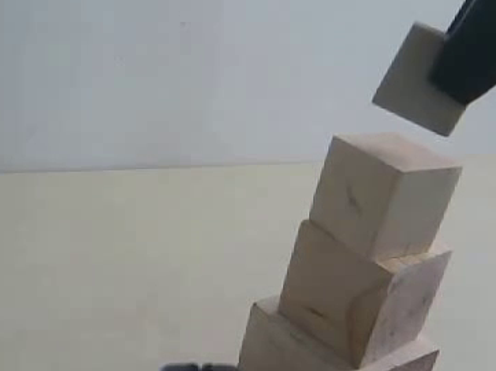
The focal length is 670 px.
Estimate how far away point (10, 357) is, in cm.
44.7
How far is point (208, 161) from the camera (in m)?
0.83
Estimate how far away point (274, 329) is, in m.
0.39
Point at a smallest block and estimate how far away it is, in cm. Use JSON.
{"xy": [404, 92], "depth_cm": 31.7}
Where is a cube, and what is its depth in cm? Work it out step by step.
Pixel: (384, 194)
Opposite edges: (322, 173), (441, 219)
Size in pixels = sqrt((441 - 322)**2 + (219 - 173)**2) = 128 px
Actual size ~ 6.6 cm
Depth = focal length * actual size / size in pixels = 670 * 6.6 / 128 = 34.5 cm
